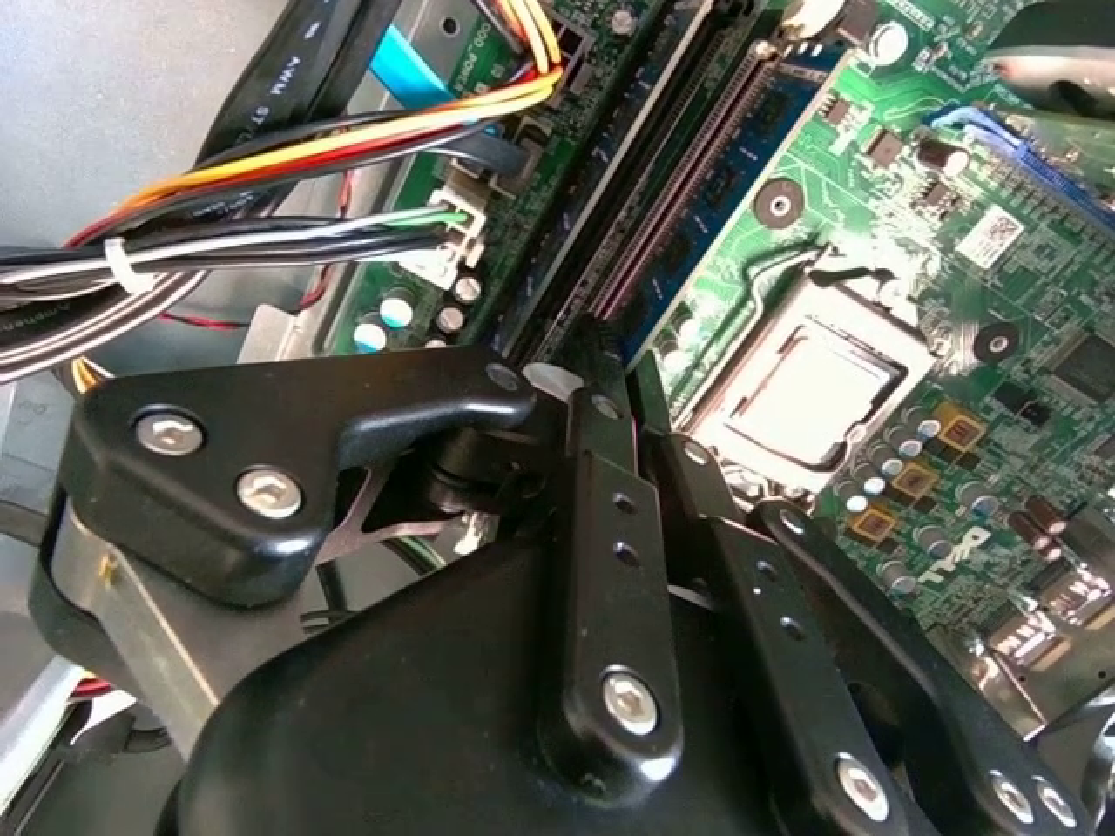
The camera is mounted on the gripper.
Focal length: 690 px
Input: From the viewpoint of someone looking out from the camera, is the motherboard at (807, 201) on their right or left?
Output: right
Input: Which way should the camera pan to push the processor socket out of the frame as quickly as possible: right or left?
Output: left
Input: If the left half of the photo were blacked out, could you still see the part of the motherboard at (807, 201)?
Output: yes
